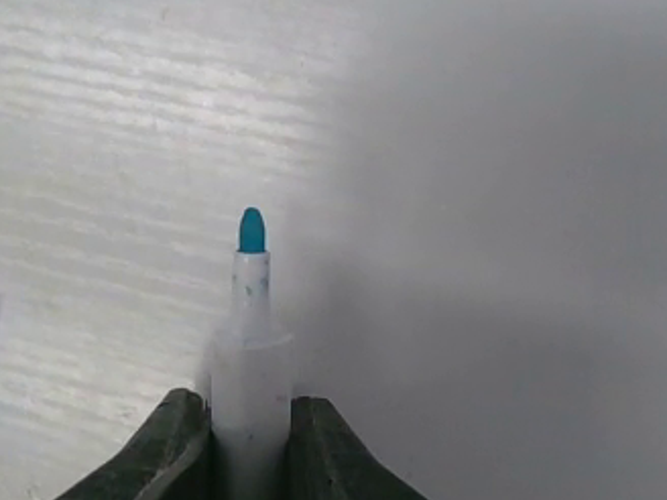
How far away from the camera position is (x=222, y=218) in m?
0.15

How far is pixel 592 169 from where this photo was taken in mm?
148

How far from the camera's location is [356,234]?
0.15 meters

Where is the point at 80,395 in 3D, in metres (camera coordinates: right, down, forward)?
(-0.052, 0.030, 0.158)

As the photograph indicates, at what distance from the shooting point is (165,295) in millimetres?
154

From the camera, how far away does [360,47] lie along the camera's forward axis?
14.7 cm

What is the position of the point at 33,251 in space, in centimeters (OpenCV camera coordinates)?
(-6.0, 0.0, 15.4)

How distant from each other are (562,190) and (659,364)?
3.8 centimetres

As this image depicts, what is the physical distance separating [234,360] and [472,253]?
0.05 m

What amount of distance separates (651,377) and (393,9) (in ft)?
0.27

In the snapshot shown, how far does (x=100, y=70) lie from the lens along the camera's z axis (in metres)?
0.15

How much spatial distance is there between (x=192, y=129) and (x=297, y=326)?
0.138 ft

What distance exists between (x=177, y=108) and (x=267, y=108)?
1.7cm

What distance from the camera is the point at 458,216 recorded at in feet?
0.49

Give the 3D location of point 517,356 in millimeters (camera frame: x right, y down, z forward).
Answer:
(34, 20, 152)

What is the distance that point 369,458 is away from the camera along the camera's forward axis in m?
0.10

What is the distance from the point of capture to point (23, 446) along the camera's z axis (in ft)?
0.53

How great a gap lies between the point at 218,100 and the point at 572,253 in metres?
0.07
